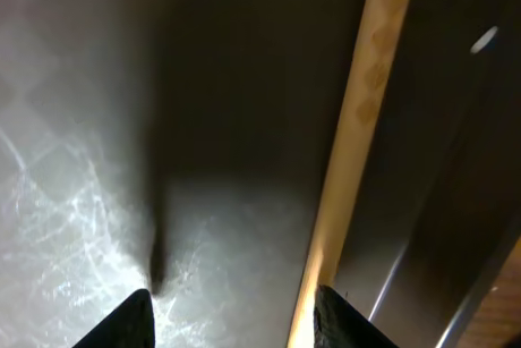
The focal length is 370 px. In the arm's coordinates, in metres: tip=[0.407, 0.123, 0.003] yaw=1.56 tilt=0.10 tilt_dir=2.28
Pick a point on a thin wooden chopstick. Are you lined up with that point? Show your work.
Thin wooden chopstick: pixel (356, 118)
Spot straight below the gripper: (223, 293)
Gap right in the picture ≈ 0.030 m
Gap up in the picture ≈ 0.050 m
Picture right, in the arm's axes = (cos(yaw), sin(yaw)) = (cos(1.56), sin(1.56)) = (0.011, 1.000)
Picture up, in the arm's axes = (-sin(yaw), cos(yaw)) = (-1.000, 0.011)
Move = gap right * picture right + gap up * picture up = 0.030 * (0.011, 1.000) + 0.050 * (-1.000, 0.011) = (-0.050, 0.031) m
Target = tip + move = (0.407, 0.123) + (-0.050, 0.031) = (0.357, 0.154) m
Length of the move = sqrt((-0.050)^2 + 0.031^2) = 0.059 m
Lined up (within 0.02 m)? 0.059 >= 0.02, so no
